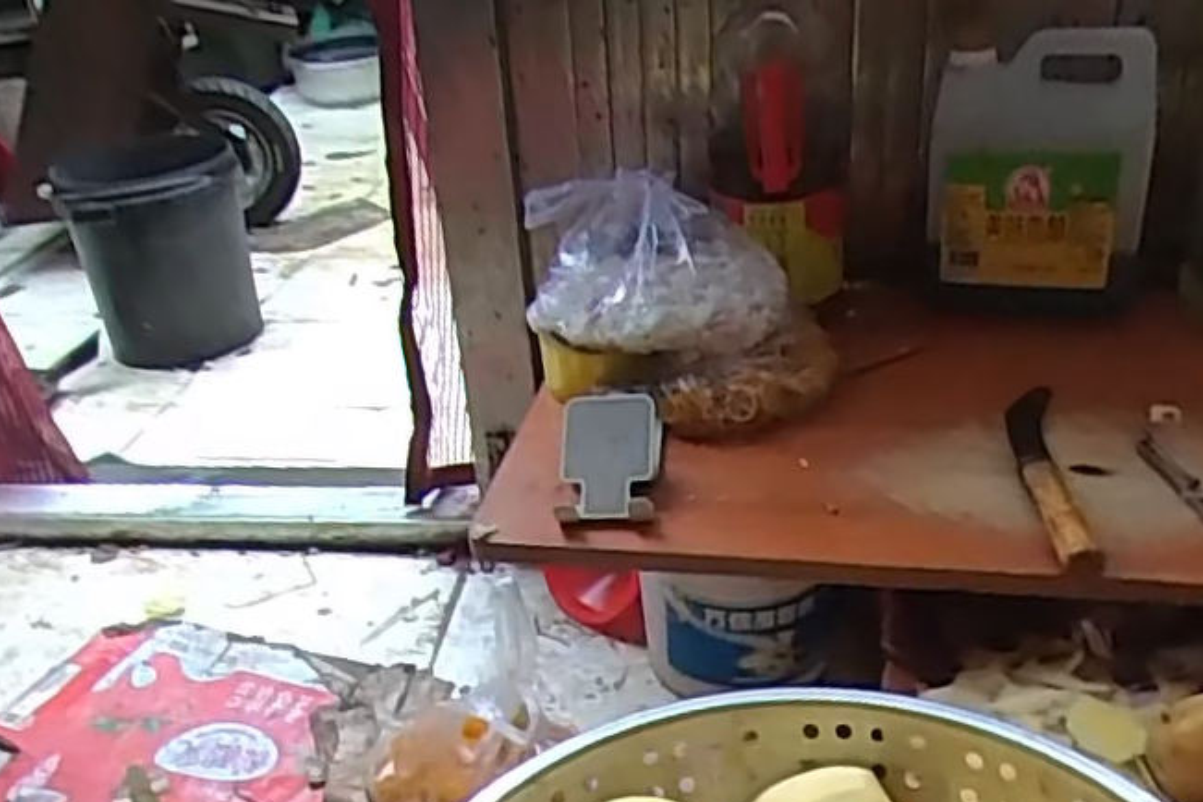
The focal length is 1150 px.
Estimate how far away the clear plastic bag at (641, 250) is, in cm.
87.2
